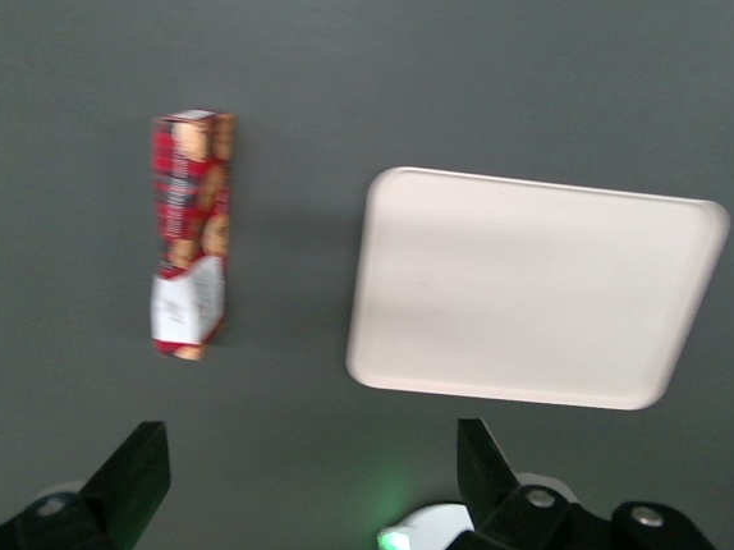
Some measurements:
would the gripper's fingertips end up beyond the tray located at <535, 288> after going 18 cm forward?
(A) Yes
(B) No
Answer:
B
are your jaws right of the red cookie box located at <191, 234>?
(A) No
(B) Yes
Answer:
B
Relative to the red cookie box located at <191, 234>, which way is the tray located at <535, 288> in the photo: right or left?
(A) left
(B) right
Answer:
B
